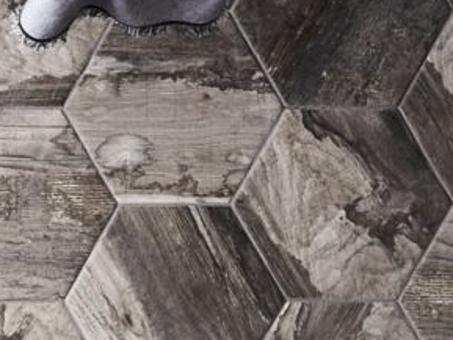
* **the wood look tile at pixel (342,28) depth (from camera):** 2.03 meters
